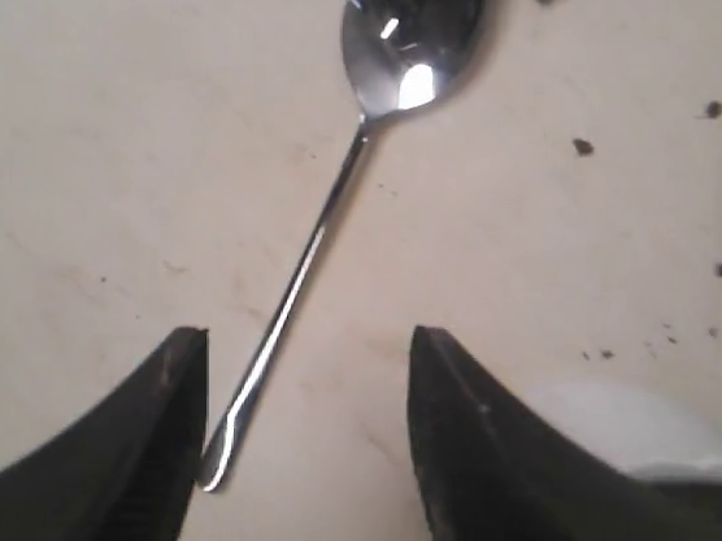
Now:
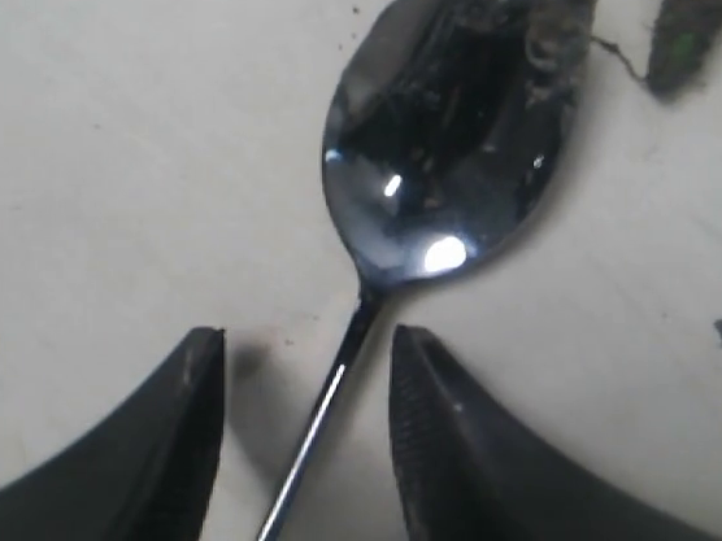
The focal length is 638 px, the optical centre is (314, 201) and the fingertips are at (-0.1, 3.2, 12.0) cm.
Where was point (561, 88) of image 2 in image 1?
out of view
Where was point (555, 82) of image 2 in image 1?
out of view
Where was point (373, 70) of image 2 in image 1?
out of view
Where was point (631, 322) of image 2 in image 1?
[526, 140]
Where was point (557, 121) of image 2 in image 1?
[481, 3]
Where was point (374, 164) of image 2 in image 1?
[377, 15]
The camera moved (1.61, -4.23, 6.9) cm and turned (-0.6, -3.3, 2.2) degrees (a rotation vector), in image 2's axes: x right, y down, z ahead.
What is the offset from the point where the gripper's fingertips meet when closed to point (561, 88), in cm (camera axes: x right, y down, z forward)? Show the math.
Same point in image 1: out of view, so can't triangulate
Depth by eye ≈ 10.1 cm
Right of the camera = (x - centre x) * depth / focal length = (561 - 314) * 10.1 / 638 = 3.9 cm
Down from the camera = (y - centre y) * depth / focal length = (88 - 201) * 10.1 / 638 = -1.8 cm
From the fingertips = (right, down, depth) - fingertips = (3.9, -1.8, 10.1) - (-0.1, 3.2, 12.0) = (4.0, -5.0, -1.9) cm
Between the fingers? no
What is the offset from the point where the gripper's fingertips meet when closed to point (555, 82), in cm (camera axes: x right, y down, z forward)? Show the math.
Same point in image 1: out of view, so can't triangulate
Depth by eye ≈ 10.1 cm
Right of the camera = (x - centre x) * depth / focal length = (555 - 314) * 10.1 / 638 = 3.8 cm
Down from the camera = (y - centre y) * depth / focal length = (82 - 201) * 10.1 / 638 = -1.9 cm
From the fingertips = (right, down, depth) - fingertips = (3.8, -1.9, 10.1) - (-0.1, 3.2, 12.0) = (3.9, -5.1, -1.9) cm
Between the fingers? no
